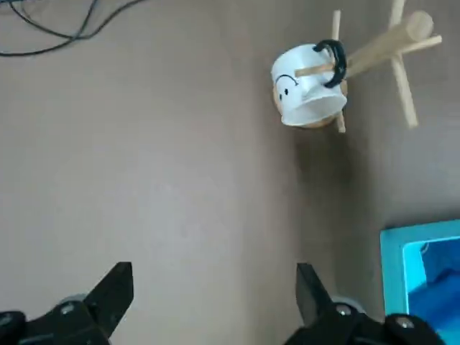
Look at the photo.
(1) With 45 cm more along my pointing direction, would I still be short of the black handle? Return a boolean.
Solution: False
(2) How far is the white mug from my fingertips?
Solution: The gap is 29.2 cm.
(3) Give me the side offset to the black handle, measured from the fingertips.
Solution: Looks like 13.5 cm right.
